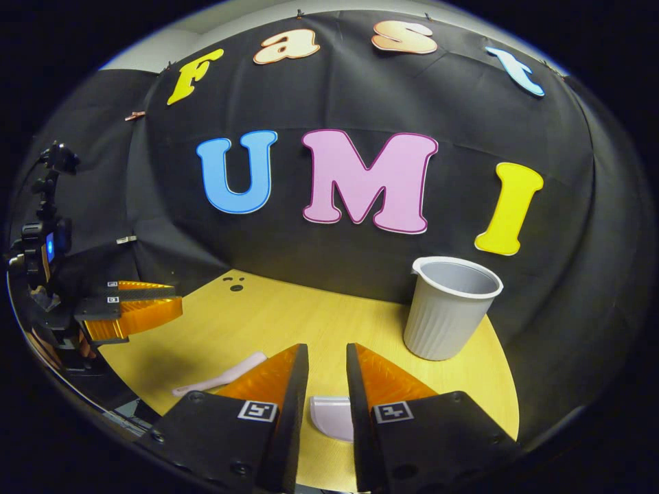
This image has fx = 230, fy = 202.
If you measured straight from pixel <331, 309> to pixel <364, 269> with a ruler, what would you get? 18.0 centimetres.
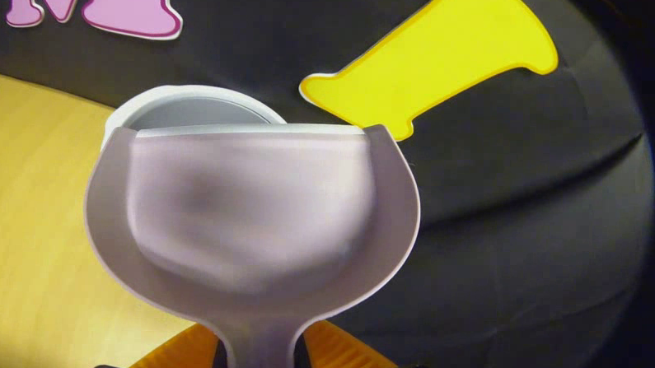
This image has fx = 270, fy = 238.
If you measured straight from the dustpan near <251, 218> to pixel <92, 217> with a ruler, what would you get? 10.0 centimetres.
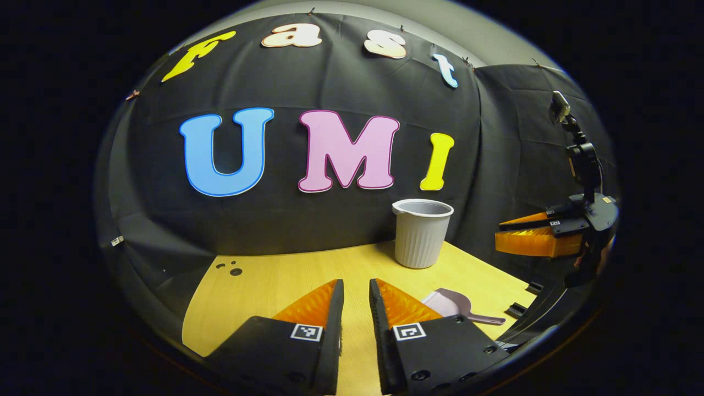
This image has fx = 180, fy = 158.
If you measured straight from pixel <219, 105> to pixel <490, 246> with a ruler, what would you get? 149.8 centimetres.
